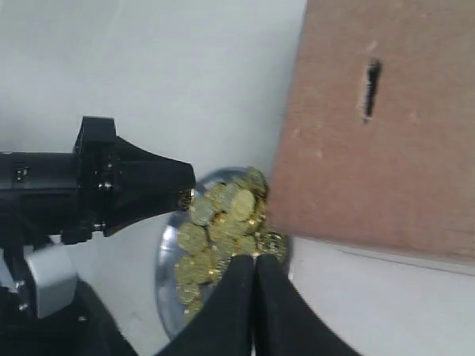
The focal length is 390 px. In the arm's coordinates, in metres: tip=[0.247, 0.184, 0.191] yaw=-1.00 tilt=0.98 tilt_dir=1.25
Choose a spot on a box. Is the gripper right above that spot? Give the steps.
Box: at (396, 142)
Where the gripper would land: (461, 304)
Offset right in the image ≈ 0.007 m (measured parallel to the ground, though from here the point appears left of the landing spot)
Offset up in the image ≈ 0.085 m
Image right, in the arm's axes = (cos(yaw), sin(yaw)) = (cos(-1.00), sin(-1.00)) = (0.540, -0.841)
Image up, in the arm's axes = (-sin(yaw), cos(yaw)) = (0.841, 0.540)
Move = offset right · image right + offset up · image up = 0.007 · (0.540, -0.841) + 0.085 · (0.841, 0.540) = (0.075, 0.040) m
Target = tip + move = (0.247, 0.184) + (0.075, 0.040) = (0.322, 0.224) m
Length of the move = √(0.075² + 0.040²) = 0.085 m
Lined up (within 0.02 m)? 0.085 ≥ 0.02, so no
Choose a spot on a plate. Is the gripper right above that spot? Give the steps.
Plate: at (166, 254)
Where the gripper would land: (461, 304)
Offset right in the image ≈ -0.314 m
Offset up in the image ≈ 0.058 m
Image right, in the arm's axes = (cos(yaw), sin(yaw)) = (cos(-1.00), sin(-1.00)) = (0.540, -0.841)
Image up, in the arm's axes = (-sin(yaw), cos(yaw)) = (0.841, 0.540)
Move = offset right · image right + offset up · image up = -0.314 · (0.540, -0.841) + 0.058 · (0.841, 0.540) = (-0.121, 0.295) m
Target = tip + move = (0.247, 0.184) + (-0.121, 0.295) = (0.126, 0.479) m
Length of the move = √((-0.121)² + 0.295²) = 0.319 m
Lined up (within 0.02 m)? 0.319 ≥ 0.02, so no
